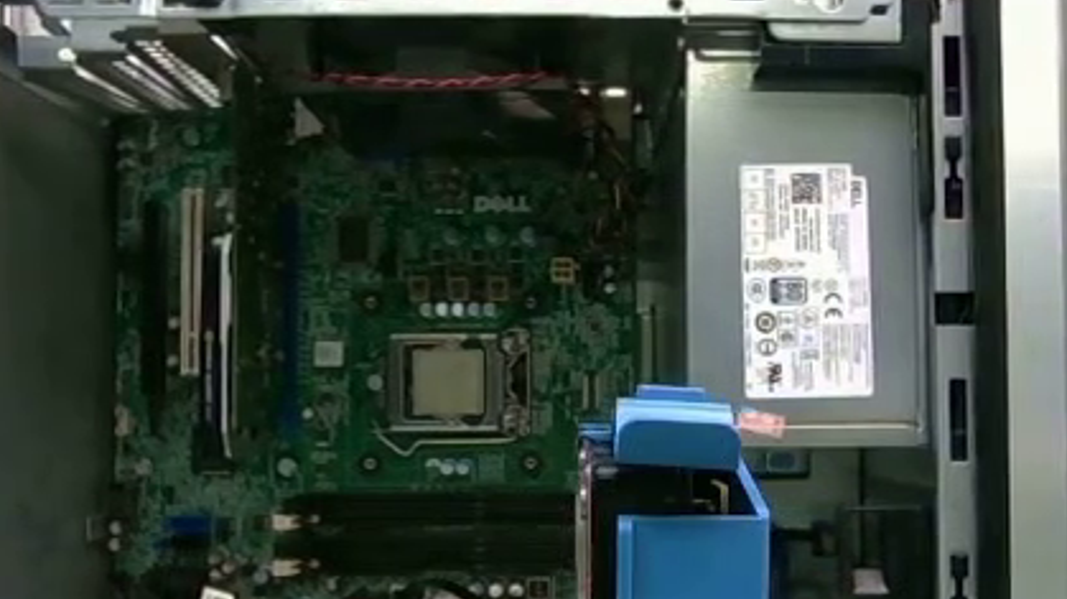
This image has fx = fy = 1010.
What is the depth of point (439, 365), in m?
0.46
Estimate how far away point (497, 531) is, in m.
0.46
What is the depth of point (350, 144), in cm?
39.5
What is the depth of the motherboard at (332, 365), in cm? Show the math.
Physical size ≈ 24.0 cm
Edges: (118, 360), (634, 374)
Size in the image = √((634 - 118)² + (374 - 360)²) = 516 px
Depth = focal length × physical size / size in the image = 1010 × 24.0 / 516 = 47.0 cm
